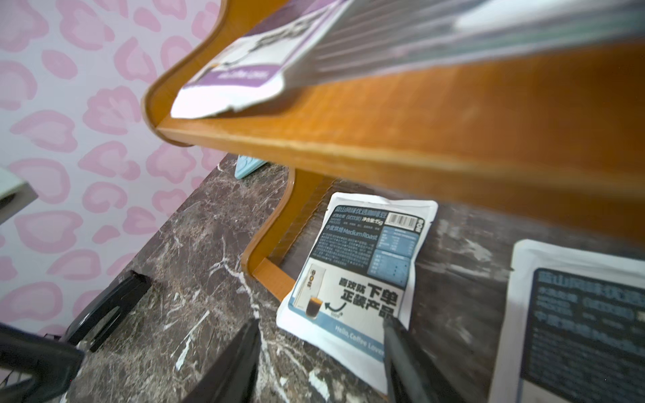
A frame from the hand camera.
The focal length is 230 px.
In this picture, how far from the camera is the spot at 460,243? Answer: Looks like 174 millimeters.
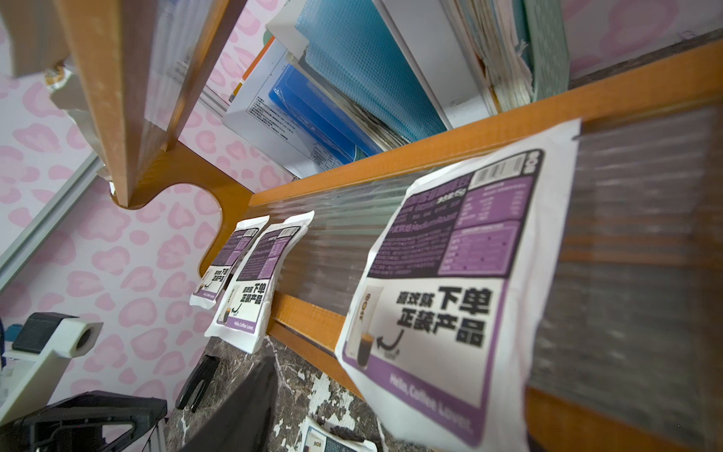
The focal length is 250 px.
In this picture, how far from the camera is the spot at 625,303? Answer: Looks like 83 millimeters.
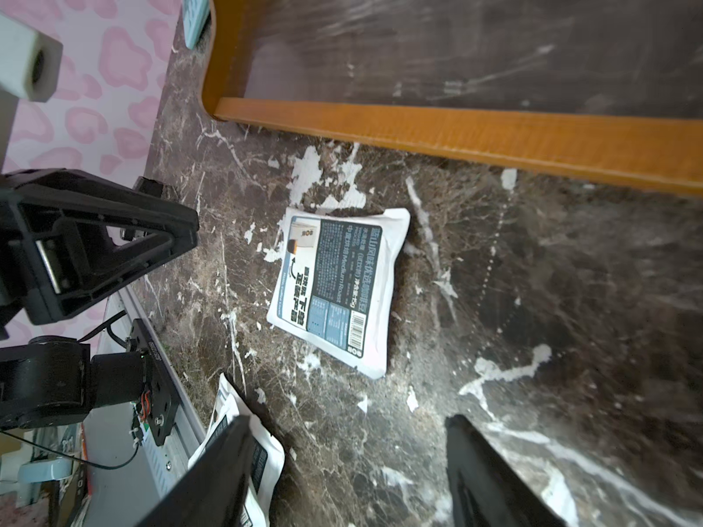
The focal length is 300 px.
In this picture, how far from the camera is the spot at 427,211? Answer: Looks like 175 millimeters.
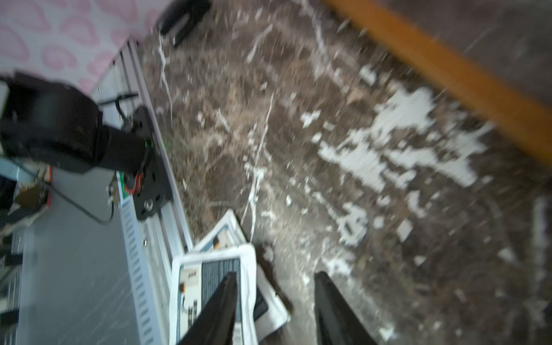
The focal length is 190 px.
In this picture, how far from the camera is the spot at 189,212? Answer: Looks like 266 millimeters.
